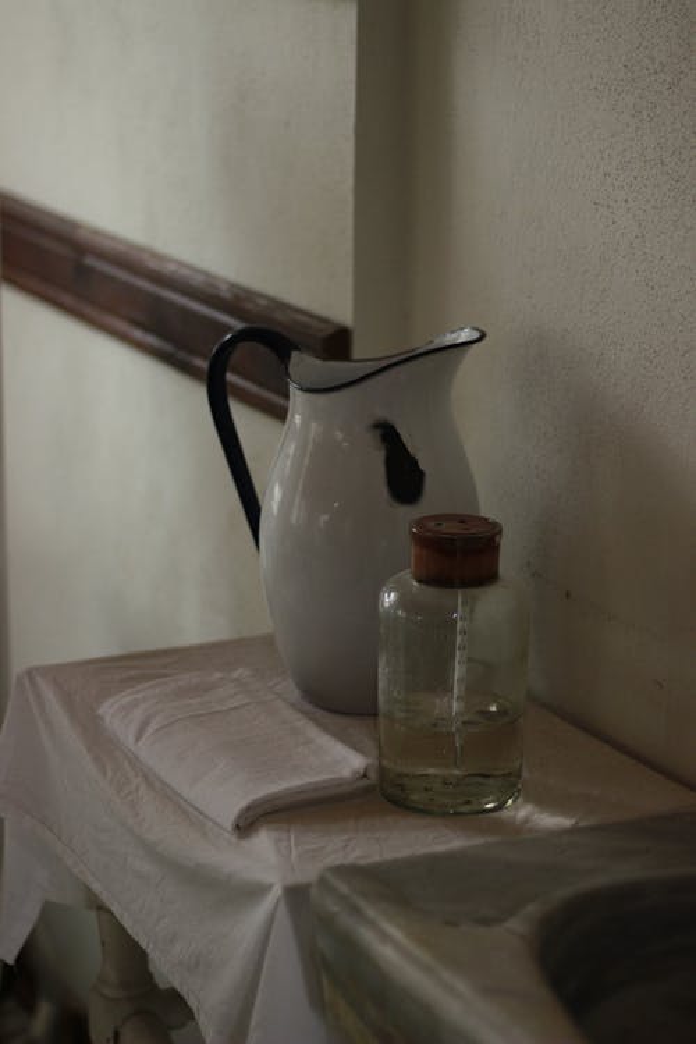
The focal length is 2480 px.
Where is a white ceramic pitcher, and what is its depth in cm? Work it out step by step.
Position in the image: (347, 497)
Edges: (313, 700), (366, 361)
Size in the image = √((366 − 313)² + (700 − 361)²) = 343 px
Physical size ≈ 28.6 cm
Depth = focal length × physical size / size in the image = 2480 × 28.6 / 343 = 206.8 cm
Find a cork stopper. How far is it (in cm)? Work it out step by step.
Position in the image: (455, 550)
Edges: (411, 550), (499, 550)
Size in the image = 499 − 411 = 88 px
Physical size ≈ 6.8 cm
Depth = focal length × physical size / size in the image = 2480 × 6.8 / 88 = 191.6 cm
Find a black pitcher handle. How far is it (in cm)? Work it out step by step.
Position in the image: (224, 412)
Edges: (244, 326), (255, 543)
Size in the image = √((255 − 244)² + (543 − 326)²) = 217 px
Physical size ≈ 18.9 cm
Depth = focal length × physical size / size in the image = 2480 × 18.9 / 217 = 216.0 cm
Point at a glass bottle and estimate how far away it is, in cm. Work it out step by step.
Position in the image: (451, 671)
Edges: (451, 810), (454, 515)
Size in the image = √((454 − 451)² + (810 − 515)²) = 295 px
Physical size ≈ 23.0 cm
Depth = focal length × physical size / size in the image = 2480 × 23.0 / 295 = 193.4 cm
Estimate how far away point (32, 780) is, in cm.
219.4
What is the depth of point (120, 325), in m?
2.84
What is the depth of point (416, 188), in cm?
229.5
